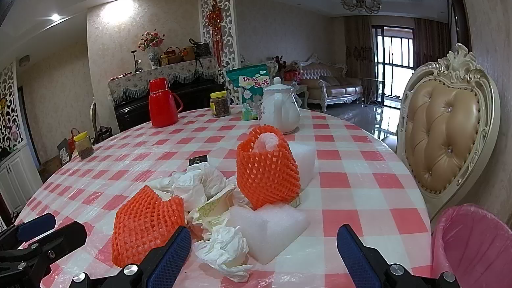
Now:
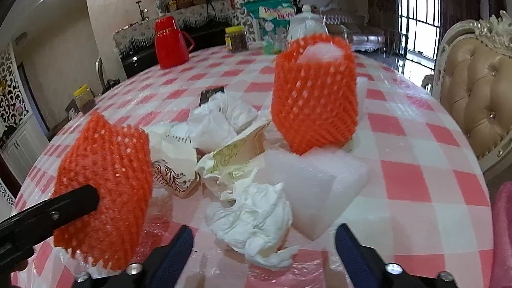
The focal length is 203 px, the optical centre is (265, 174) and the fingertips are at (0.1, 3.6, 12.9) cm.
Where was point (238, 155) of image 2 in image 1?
[215, 209]
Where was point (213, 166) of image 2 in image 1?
[199, 216]
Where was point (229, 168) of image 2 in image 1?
[208, 218]
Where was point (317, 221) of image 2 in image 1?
[264, 251]
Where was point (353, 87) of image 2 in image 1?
[288, 164]
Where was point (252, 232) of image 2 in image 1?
[221, 254]
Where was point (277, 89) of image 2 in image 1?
[238, 168]
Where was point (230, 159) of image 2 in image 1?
[209, 212]
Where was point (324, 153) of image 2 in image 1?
[273, 207]
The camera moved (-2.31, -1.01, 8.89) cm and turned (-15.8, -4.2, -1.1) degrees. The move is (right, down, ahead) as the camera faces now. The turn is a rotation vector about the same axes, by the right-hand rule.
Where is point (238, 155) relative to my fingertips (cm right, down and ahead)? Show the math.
Same point in image 1: (215, 209)
Lens distortion: small
Without the rotation = (215, 209) rotated by (15.8, 4.2, 1.1) degrees = (231, 152)
Disparity in x = 231 - 238 = -7 px, too small to triangulate
Depth by eye ≈ 18.0 cm
Right of the camera = (x - centre x) * depth / focal length = (238 - 265) * 18.0 / 203 = -2.4 cm
Down from the camera = (y - centre y) * depth / focal length = (155 - 174) * 18.0 / 203 = -1.7 cm
Offset = (right, down, depth) - fingertips = (-2.4, -1.7, 18.0) - (0.1, 3.6, 12.9) = (-2.5, -5.3, 5.1) cm
Between the fingers? no
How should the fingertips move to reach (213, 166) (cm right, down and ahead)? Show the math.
Same point in image 1: (199, 216)
Lens distortion: small
Without the rotation = (199, 216) rotated by (15.8, 4.2, 1.1) degrees = (216, 158)
Disparity in y = 158 - 166 = -8 px, too small to triangulate
Depth by eye ≈ 16.3 cm
Right of the camera = (x - centre x) * depth / focal length = (213 - 265) * 16.3 / 203 = -4.2 cm
Down from the camera = (y - centre y) * depth / focal length = (166 - 174) * 16.3 / 203 = -0.6 cm
Offset = (right, down, depth) - fingertips = (-4.2, -0.6, 16.3) - (0.1, 3.6, 12.9) = (-4.3, -4.2, 3.4) cm
Between the fingers? no
